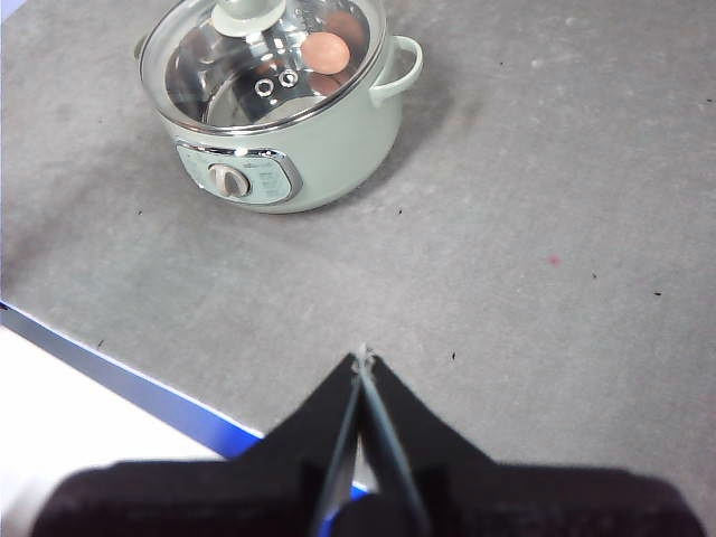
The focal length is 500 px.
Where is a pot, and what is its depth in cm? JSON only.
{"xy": [274, 94], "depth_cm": 56.7}
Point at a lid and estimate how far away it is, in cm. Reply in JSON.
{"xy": [232, 66], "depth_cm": 53.3}
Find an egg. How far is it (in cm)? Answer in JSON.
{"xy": [324, 50], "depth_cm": 53.7}
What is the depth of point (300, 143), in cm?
43.9
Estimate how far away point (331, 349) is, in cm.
46.1
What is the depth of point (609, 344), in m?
0.425
